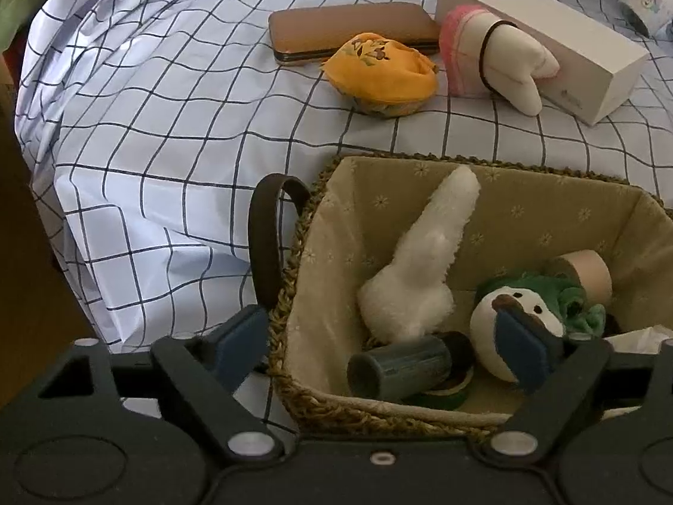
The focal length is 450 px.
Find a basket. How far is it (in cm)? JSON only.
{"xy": [534, 214], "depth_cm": 28.6}
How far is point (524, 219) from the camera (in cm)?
28.8
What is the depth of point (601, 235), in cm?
28.8
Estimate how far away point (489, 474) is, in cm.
5.3
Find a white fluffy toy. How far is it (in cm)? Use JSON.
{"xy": [405, 300], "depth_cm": 24.0}
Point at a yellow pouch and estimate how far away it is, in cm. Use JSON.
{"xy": [388, 79], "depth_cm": 27.6}
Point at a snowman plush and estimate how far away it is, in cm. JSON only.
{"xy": [551, 300], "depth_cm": 23.2}
